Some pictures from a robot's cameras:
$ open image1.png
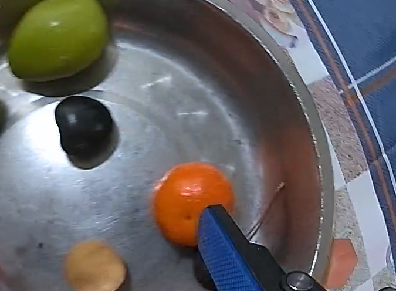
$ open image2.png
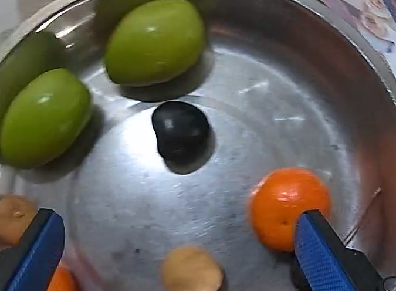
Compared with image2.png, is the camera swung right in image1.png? yes
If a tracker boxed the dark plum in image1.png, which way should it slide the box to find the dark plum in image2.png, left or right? right
